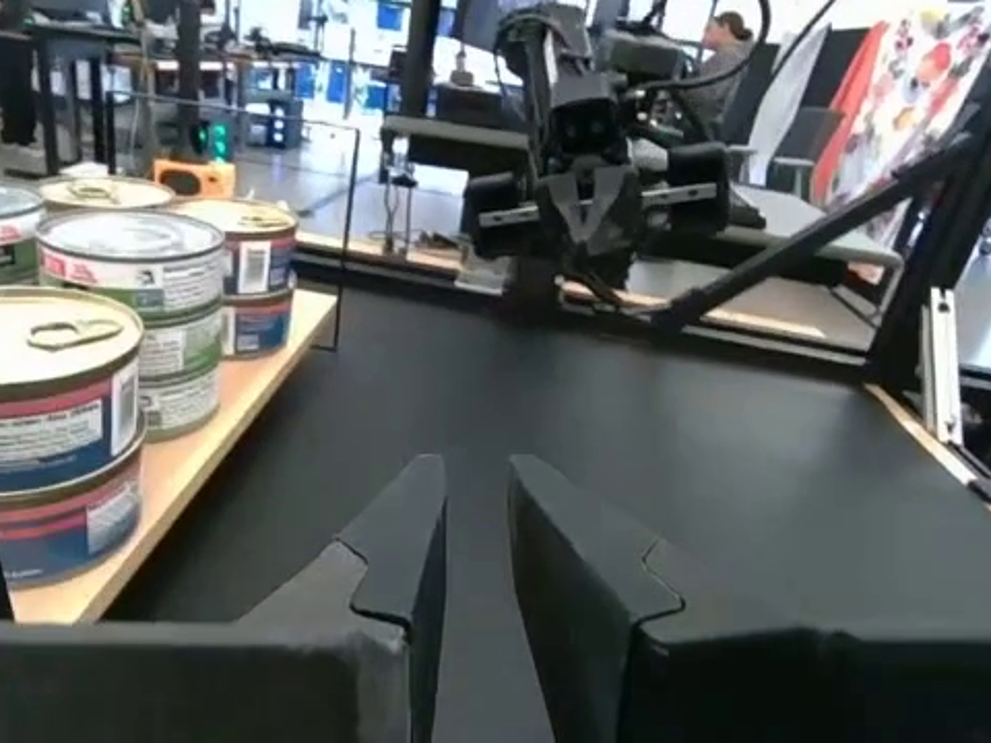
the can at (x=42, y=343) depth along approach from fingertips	123 mm
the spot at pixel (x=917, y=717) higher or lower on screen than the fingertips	lower
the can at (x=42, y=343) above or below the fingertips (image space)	above
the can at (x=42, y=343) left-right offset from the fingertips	left by 137 mm
